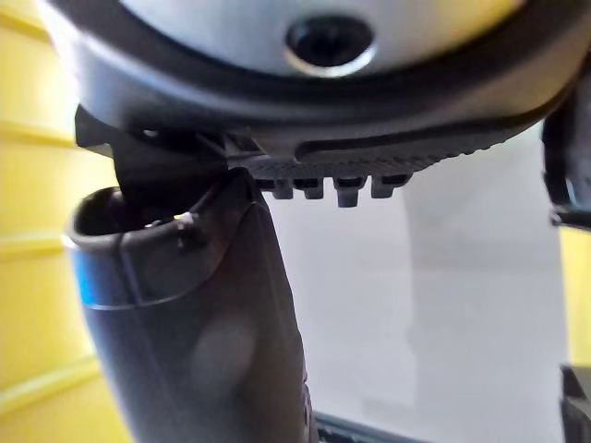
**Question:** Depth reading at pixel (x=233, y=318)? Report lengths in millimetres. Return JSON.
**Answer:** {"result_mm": 65}

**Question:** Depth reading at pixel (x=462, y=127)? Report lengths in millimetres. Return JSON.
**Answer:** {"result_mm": 56}

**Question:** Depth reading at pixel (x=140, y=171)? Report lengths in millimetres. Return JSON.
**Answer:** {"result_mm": 62}

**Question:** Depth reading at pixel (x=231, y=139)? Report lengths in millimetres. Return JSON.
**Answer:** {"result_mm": 63}

